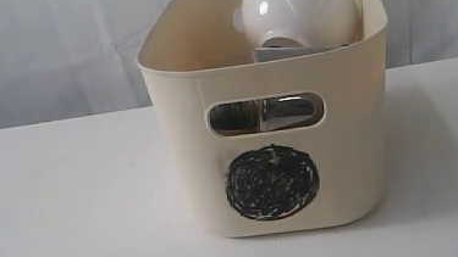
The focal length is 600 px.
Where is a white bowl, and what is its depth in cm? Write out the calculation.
Position in the image: (296, 4)
Edge pixels: (242, 6), (356, 6)
Span in pixels = 356 - 242 = 114 px
Physical span ≈ 10.2 cm
Distance = focal length · physical span / span in pixels = 600 · 10.2 / 114 = 53.7 cm
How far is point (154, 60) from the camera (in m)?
0.455
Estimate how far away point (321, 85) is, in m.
0.377
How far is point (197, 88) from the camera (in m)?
0.380
